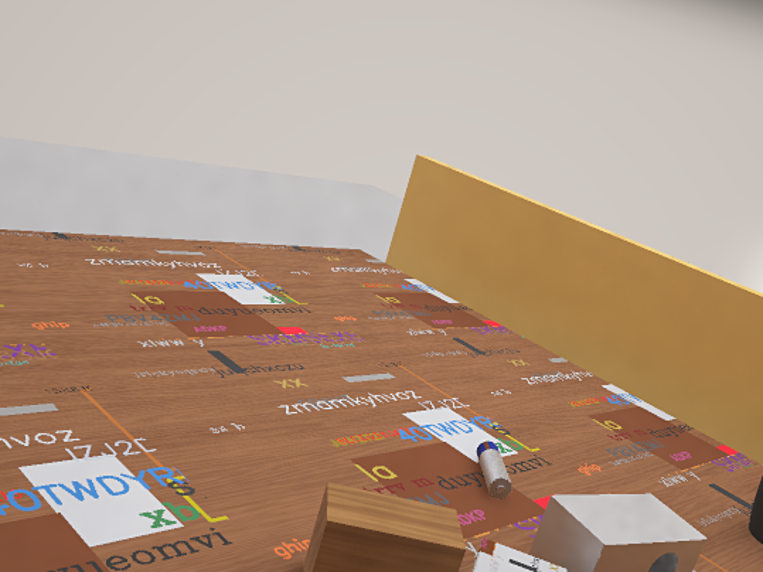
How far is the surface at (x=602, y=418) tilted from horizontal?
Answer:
Approx. 0°
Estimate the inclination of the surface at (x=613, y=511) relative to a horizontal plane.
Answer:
Approx. 0°
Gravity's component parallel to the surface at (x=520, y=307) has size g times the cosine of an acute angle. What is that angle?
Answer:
Approx. 0°
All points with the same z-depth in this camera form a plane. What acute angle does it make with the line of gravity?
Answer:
Approx. 15°
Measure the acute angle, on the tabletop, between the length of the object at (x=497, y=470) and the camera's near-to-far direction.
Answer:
Approx. 7°
